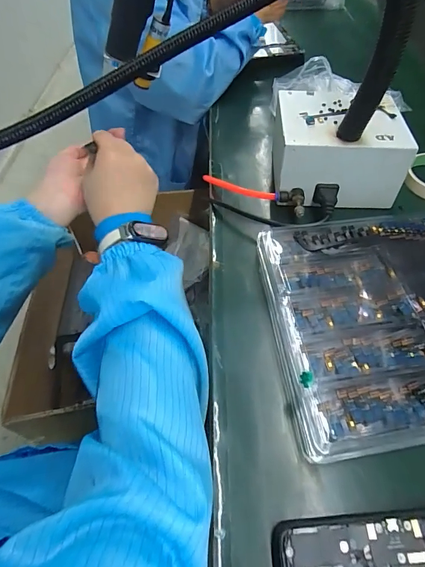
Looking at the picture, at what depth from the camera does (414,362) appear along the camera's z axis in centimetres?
32.7

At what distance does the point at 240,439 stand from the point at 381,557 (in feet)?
0.39

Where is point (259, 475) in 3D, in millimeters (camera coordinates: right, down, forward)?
(41, 142, 319)

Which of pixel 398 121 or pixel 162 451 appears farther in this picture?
pixel 398 121

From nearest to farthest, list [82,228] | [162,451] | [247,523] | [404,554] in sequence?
[162,451]
[404,554]
[247,523]
[82,228]

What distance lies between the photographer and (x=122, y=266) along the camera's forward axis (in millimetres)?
318

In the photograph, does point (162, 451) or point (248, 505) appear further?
point (248, 505)

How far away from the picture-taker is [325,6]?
839mm

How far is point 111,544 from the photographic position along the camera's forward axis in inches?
8.25

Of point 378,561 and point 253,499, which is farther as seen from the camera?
point 253,499

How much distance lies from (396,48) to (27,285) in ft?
1.40

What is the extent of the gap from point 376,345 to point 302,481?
127 millimetres

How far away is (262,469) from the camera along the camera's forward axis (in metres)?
0.32

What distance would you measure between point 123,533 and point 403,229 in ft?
1.24

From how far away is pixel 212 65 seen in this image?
0.55 meters

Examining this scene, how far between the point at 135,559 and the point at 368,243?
1.091ft

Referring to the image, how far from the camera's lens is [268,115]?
1.923 feet

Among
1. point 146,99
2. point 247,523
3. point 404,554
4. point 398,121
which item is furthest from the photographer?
point 146,99

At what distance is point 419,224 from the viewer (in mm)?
401

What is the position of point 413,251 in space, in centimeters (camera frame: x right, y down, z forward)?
(23.1, -4.2, 38.5)

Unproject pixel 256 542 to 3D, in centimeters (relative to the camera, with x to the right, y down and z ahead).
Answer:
(3.6, 17.7, 30.4)

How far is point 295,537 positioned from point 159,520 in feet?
0.39

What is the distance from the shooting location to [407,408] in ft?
1.02
